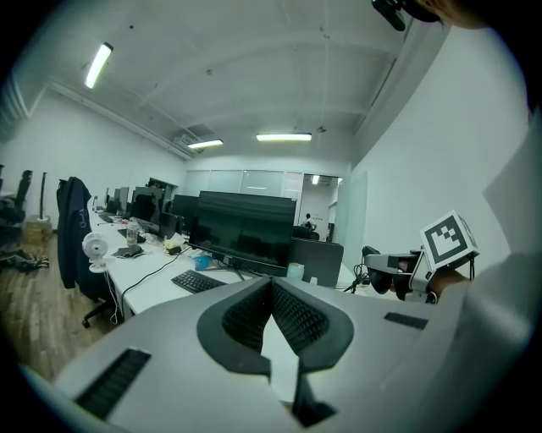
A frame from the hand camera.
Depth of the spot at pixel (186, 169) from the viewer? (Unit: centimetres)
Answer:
About 460 cm
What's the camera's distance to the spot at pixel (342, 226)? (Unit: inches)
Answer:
About 113 in
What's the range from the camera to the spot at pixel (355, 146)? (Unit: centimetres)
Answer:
About 321 cm
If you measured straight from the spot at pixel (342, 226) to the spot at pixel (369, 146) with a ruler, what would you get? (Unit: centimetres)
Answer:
About 209 cm
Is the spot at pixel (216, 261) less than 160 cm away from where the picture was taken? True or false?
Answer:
True
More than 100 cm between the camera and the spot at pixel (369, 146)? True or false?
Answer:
True
